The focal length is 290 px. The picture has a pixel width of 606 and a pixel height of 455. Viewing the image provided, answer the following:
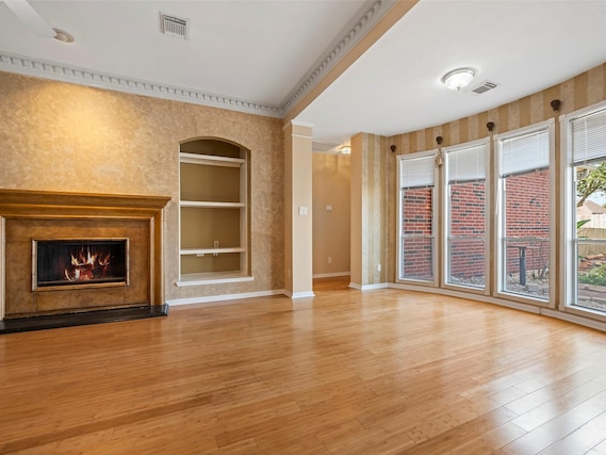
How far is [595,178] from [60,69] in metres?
6.56

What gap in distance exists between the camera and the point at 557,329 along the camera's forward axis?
317cm

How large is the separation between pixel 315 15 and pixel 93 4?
1985 mm

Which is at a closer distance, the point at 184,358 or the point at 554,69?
the point at 184,358

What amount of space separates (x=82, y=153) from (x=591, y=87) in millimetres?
6161

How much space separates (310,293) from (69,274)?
11.0 ft

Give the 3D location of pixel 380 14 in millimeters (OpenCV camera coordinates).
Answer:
(676, -1845, 2512)

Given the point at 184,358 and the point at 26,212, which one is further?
the point at 26,212

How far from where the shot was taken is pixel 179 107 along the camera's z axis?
4330 mm

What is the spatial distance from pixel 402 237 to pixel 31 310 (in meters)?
5.53

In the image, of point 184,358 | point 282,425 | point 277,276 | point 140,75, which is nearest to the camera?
point 282,425

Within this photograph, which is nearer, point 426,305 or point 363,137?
point 426,305

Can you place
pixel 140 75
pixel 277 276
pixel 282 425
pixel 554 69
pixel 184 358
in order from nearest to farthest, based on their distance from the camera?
pixel 282 425 → pixel 184 358 → pixel 554 69 → pixel 140 75 → pixel 277 276

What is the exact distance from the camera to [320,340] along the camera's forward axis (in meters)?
2.92

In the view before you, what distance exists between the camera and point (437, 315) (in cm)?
371

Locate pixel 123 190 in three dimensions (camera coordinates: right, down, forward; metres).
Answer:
(-2.46, -0.51, 4.03)

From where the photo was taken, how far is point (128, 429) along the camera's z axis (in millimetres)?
1639

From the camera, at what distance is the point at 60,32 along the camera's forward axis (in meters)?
3.00

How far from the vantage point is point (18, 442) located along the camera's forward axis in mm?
1555

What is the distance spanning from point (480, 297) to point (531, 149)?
2233 millimetres

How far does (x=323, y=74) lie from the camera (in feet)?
11.6

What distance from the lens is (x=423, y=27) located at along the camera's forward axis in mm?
2452

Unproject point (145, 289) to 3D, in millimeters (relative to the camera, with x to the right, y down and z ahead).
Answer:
(-2194, 862, 4101)
